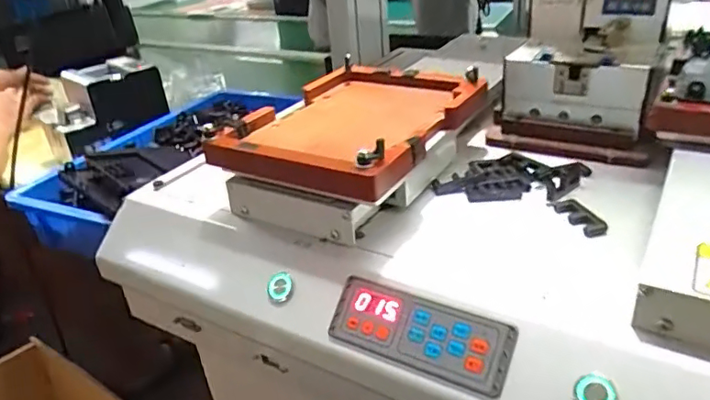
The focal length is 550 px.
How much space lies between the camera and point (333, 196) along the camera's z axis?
0.387m

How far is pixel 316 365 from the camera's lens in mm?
381

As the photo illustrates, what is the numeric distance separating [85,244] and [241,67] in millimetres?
1107

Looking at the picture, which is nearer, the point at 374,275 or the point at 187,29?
the point at 374,275

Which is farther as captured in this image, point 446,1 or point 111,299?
point 446,1

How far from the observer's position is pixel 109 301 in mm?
1215

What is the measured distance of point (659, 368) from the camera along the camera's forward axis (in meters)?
0.287

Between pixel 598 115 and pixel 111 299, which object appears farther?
pixel 111 299

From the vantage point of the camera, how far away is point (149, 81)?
1055mm

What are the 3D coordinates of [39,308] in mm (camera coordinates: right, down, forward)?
(-686, 237, 1194)

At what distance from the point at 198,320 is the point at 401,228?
0.187 m

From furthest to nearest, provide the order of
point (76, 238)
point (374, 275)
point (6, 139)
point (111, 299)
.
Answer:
point (111, 299) → point (6, 139) → point (76, 238) → point (374, 275)

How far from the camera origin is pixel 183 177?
1.683ft

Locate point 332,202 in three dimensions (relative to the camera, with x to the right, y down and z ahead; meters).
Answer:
(-0.016, 0.002, 0.393)

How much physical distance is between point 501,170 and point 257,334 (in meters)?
0.241

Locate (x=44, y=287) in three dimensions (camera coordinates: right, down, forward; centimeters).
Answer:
(-66.7, 18.8, 117.8)

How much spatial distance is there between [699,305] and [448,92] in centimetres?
28.0

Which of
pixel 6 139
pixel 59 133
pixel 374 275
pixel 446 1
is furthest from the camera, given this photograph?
pixel 446 1

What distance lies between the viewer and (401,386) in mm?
340

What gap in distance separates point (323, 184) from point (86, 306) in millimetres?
1055

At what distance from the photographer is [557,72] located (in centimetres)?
48.8

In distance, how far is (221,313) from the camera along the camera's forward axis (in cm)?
40.9

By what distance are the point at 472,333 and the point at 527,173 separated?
17.7 cm
